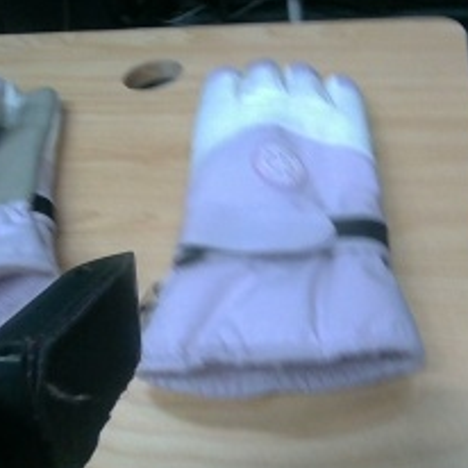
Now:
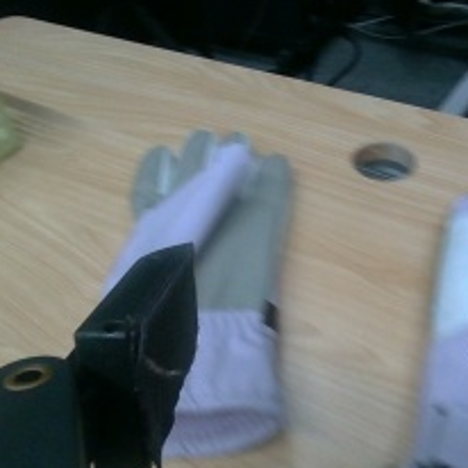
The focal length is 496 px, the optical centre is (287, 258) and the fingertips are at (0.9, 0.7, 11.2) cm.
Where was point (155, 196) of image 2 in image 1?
out of view
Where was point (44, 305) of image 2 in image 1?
out of view
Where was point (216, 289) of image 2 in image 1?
out of view
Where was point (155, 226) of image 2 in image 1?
out of view
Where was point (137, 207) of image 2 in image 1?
out of view
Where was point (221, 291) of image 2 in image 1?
out of view
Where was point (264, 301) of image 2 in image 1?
[31, 193]
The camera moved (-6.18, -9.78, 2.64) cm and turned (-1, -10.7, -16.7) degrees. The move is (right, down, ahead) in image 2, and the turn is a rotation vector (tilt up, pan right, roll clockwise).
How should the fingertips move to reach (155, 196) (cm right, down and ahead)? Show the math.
In image 1: out of view, so can't triangulate
Estimated depth ≈ 33.6 cm
Right of the camera = (x − centre x) × depth / focal length = (155 − 287) × 33.6 / 496 = -8.9 cm
Down from the camera = (y − centre y) × depth / focal length = (196 − 258) × 33.6 / 496 = -4.2 cm
Offset = (right, down, depth) − fingertips = (-8.9, -4.2, 33.6) − (0.9, 0.7, 11.2) = (-9.8, -4.9, 22.4) cm
Between the fingers? no
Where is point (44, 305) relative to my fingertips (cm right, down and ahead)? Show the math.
In image 1: out of view, so can't triangulate
Estimated depth ≈ 31.0 cm
Right of the camera = (x − centre x) × depth / focal length = (44 − 287) × 31.0 / 496 = -15.2 cm
Down from the camera = (y − centre y) × depth / focal length = (305 − 258) × 31.0 / 496 = 2.9 cm
Offset = (right, down, depth) − fingertips = (-15.2, 2.9, 31.0) − (0.9, 0.7, 11.2) = (-16.1, 2.2, 19.8) cm
Between the fingers? no
